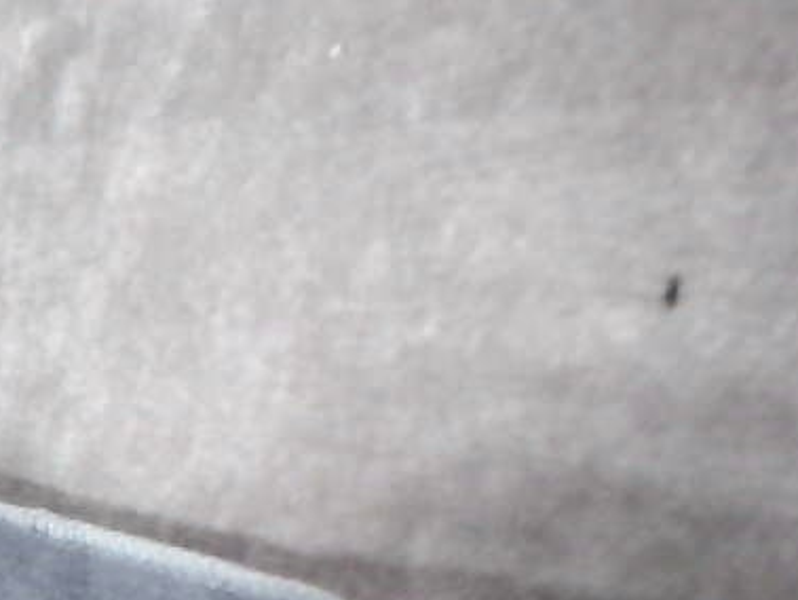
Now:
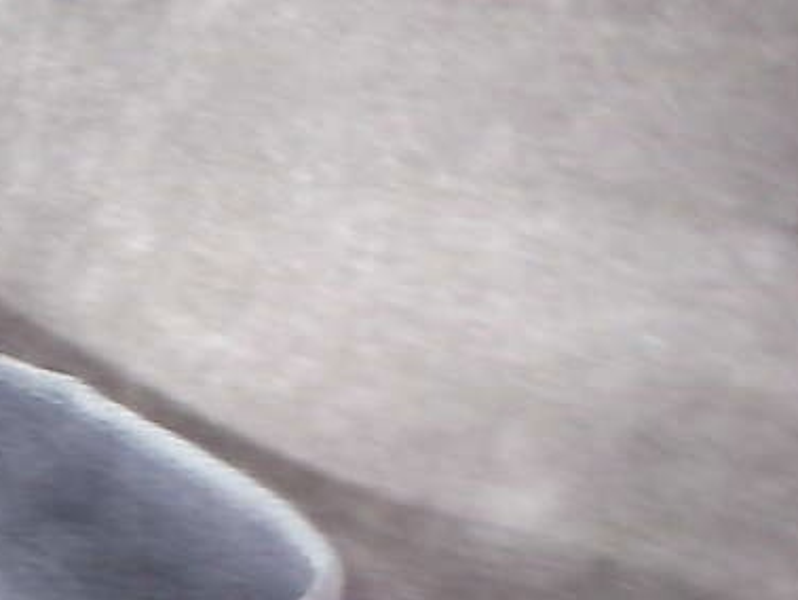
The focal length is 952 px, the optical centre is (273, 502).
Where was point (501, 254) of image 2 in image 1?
[391, 367]
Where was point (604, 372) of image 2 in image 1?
[495, 474]
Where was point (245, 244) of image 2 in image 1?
[181, 391]
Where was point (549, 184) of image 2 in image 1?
[425, 292]
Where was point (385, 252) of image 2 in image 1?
[293, 381]
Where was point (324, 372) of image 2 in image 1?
[253, 506]
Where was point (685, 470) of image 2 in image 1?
[581, 567]
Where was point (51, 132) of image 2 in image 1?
[27, 314]
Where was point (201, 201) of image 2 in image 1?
[143, 357]
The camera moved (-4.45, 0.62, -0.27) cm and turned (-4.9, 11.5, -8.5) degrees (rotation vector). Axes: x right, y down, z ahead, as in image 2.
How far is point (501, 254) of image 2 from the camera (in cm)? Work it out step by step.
In image 1: (391, 367)
Lens distortion: small
With the camera's turn undone = (391, 367) rotated by (4.9, -11.5, 8.5) degrees = (225, 289)
Disparity in x = 225 − 501 = -276 px
Pixels from centre = 225 − 273 = -48 px
Depth = (focal length × move right − pixels from centre × move ahead) / disparity = (952 × (-4.45) − (-48) × (-0.27)) / (-276) = (-4236.4 − 12.96) / (-276) = -4249.36 / (-276) = 15.4 cm
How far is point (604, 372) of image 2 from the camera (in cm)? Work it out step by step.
In image 1: (495, 474)
Lens distortion: small
With the camera's turn undone = (495, 474) rotated by (4.9, -11.5, 8.5) degrees = (309, 412)
Disparity in x = 309 − 604 = -295 px
Pixels from centre = 309 − 273 = 36 px
Depth = (focal length × move right − pixels from centre × move ahead) / disparity = (952 × (-4.45) − 36 × (-0.27)) / (-295) = (-4236.4 − (-9.72)) / (-295) = -4226.68 / (-295) = 14.3 cm
